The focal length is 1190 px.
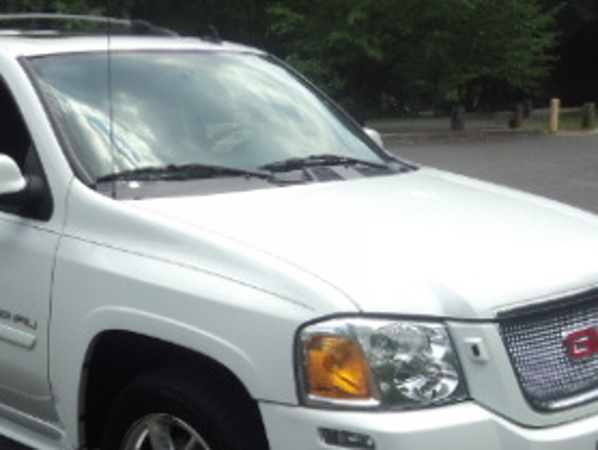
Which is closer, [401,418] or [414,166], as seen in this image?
[401,418]

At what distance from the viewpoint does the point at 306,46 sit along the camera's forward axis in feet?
98.6

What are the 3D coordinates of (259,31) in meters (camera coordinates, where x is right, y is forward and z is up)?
(-1.14, 33.63, 5.33)

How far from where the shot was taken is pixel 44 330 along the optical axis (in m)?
3.88

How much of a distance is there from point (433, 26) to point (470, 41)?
1087mm

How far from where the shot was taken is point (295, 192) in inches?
161

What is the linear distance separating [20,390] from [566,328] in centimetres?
183

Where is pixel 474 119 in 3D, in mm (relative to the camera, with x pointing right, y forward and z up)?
(5156, 36662, 3092)

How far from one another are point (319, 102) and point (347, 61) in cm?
2521

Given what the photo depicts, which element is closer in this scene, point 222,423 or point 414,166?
point 222,423

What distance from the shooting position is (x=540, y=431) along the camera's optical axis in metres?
3.34

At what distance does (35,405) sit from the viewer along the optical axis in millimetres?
4016

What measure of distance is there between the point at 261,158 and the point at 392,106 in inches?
1262

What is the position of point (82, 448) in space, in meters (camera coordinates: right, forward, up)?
(-0.71, 3.85, -0.74)

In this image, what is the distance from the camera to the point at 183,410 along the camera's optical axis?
3428 mm

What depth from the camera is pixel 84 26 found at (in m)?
6.13

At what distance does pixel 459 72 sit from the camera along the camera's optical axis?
31.4 m

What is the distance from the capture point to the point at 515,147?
1084 inches

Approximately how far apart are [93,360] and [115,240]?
1.33ft

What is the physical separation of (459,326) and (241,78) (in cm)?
193
